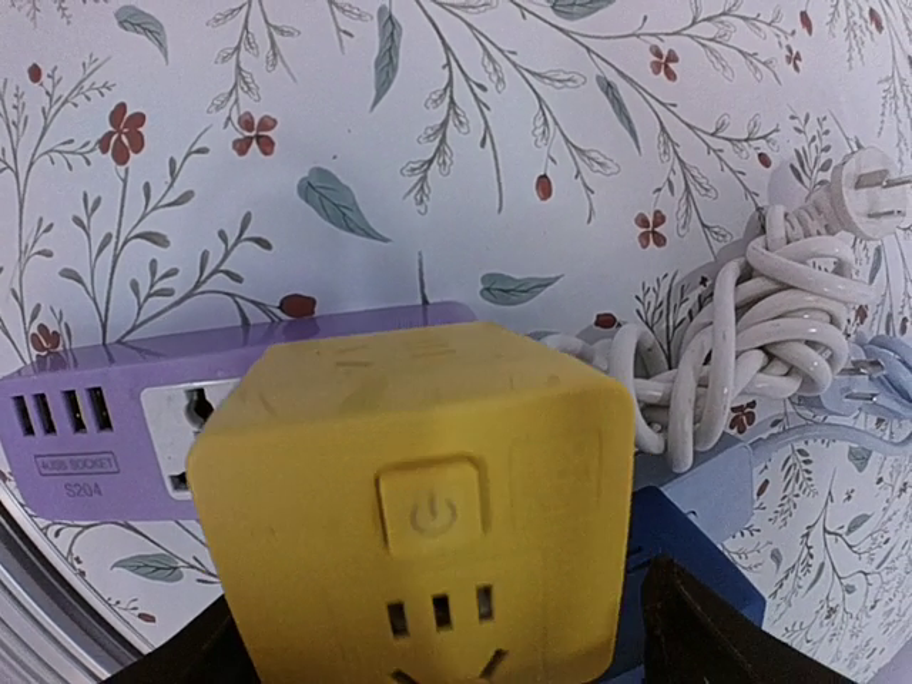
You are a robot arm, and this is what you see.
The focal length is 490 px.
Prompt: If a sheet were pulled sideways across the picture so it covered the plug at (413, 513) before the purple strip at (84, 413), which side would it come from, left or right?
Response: right

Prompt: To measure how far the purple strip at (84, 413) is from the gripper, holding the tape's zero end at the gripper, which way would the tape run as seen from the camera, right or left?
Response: left

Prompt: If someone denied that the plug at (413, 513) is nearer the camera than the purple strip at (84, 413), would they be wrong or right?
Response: wrong

